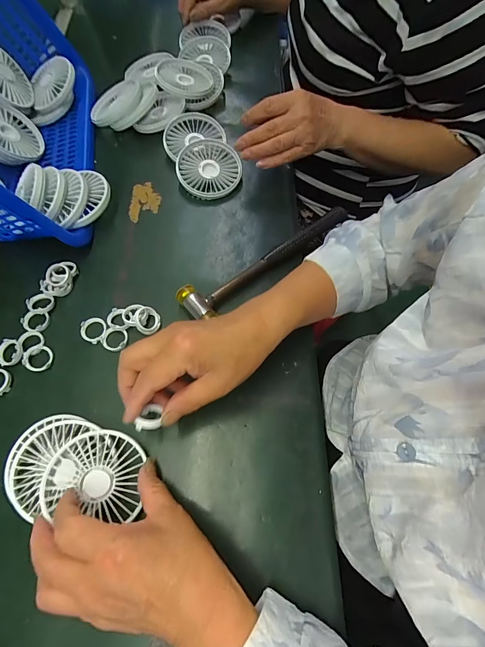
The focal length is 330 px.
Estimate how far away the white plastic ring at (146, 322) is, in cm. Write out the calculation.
Endpoints: (147, 306), (147, 335)
Actual span: about 3.3 cm
Span in the image = 335 - 306 = 29 px
Depth = focal length * actual span / span in the image = 330 * 3.3 / 29 = 37.6 cm
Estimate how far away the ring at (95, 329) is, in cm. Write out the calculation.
Endpoints: (93, 317), (93, 345)
Actual span: about 3.1 cm
Span in the image = 345 - 317 = 28 px
Depth = focal length * actual span / span in the image = 330 * 3.1 / 28 = 36.5 cm
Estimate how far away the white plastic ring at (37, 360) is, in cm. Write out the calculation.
Endpoints: (21, 358), (53, 358)
Actual span: about 3.4 cm
Span in the image = 53 - 21 = 32 px
Depth = focal length * actual span / span in the image = 330 * 3.4 / 32 = 35.1 cm
